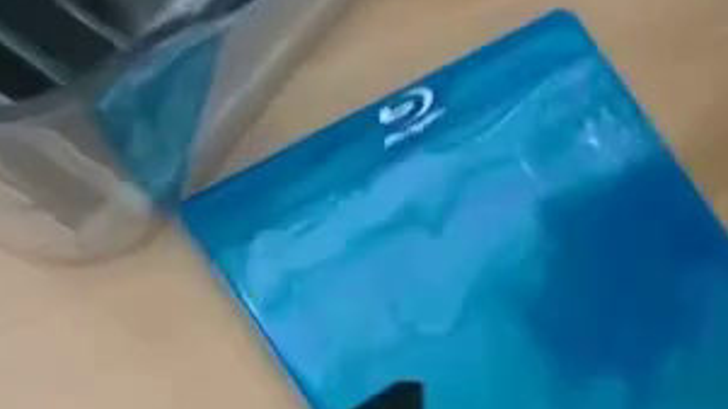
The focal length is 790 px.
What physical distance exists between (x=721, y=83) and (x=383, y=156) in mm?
136

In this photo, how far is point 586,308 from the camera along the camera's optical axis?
0.238 meters

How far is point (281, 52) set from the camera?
24.5 centimetres

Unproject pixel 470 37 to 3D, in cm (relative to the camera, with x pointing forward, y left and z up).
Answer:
(26.6, -3.6, 5.6)

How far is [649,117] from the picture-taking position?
268mm

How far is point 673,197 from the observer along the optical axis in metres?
0.258

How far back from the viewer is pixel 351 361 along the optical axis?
22.0cm

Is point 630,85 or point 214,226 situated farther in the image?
point 630,85

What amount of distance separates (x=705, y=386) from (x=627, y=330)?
32mm

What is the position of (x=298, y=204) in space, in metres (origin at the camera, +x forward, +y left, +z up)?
(0.234, 0.018, 0.000)

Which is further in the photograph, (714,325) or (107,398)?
(714,325)

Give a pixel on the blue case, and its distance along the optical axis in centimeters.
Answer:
[518, 356], 22.8 centimeters

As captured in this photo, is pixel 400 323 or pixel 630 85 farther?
pixel 630 85

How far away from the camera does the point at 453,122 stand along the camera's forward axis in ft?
0.830

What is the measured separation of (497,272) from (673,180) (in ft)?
0.250

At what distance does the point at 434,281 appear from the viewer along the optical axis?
0.232 metres

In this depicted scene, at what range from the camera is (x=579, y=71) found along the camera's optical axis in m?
0.269

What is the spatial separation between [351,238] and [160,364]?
62 millimetres
